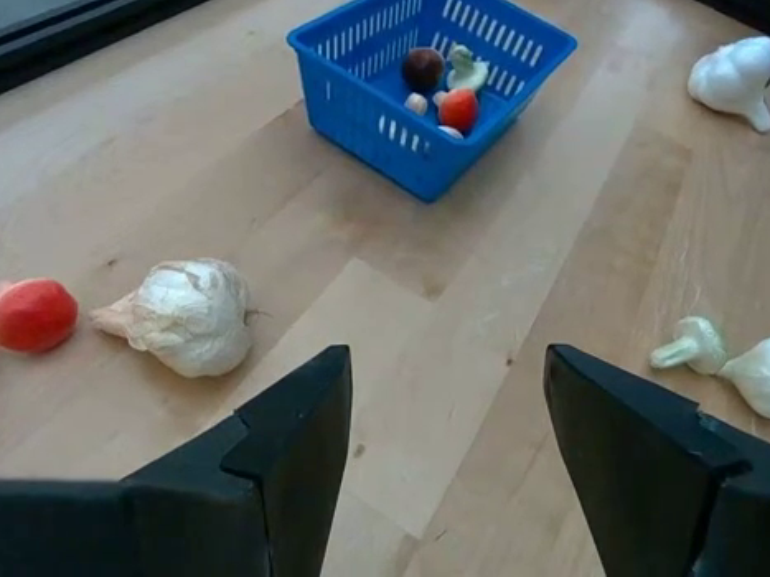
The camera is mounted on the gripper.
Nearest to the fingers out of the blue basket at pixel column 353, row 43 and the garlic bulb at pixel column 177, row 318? closer: the garlic bulb
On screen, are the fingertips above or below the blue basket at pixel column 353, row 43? below
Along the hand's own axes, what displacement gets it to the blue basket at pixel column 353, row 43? left by 0.039 m / up by 0.082 m / forward by 0.250 m
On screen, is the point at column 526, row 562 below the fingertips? yes
